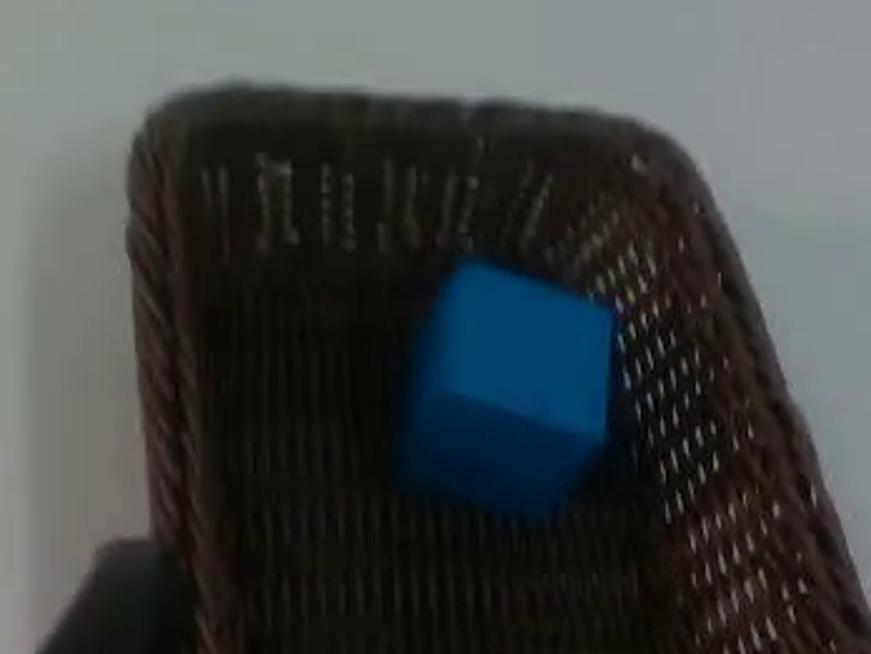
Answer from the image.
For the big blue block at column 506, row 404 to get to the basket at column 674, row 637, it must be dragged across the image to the right.
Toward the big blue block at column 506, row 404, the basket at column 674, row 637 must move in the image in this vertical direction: up.
